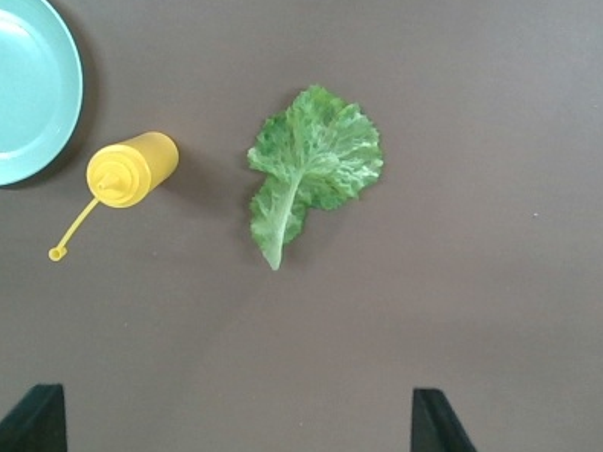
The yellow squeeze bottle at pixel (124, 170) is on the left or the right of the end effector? The yellow squeeze bottle at pixel (124, 170)? left.
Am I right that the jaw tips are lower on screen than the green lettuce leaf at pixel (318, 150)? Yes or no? Yes.
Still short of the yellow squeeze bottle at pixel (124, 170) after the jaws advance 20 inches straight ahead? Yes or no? no
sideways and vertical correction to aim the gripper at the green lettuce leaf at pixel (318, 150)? 1.9 inches right and 1.9 inches up.
